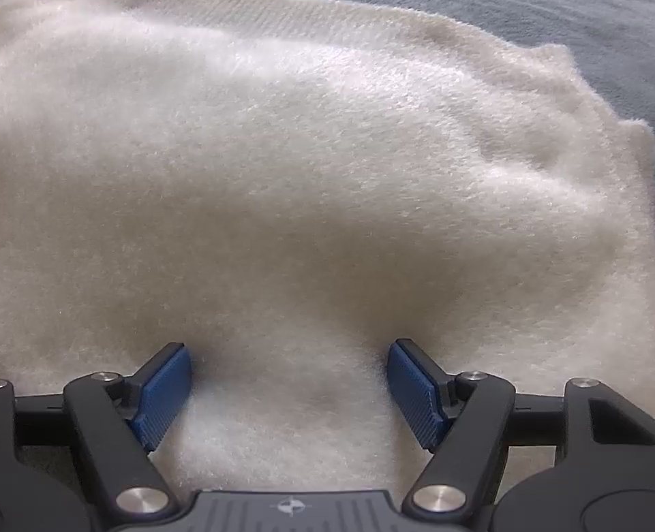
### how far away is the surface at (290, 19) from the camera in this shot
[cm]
27.7 cm

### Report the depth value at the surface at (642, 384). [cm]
14.0 cm

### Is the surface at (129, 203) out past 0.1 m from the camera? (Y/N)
Y

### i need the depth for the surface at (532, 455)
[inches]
4.9 in

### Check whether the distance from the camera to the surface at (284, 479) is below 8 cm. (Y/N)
N

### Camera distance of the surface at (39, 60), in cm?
23.2 cm

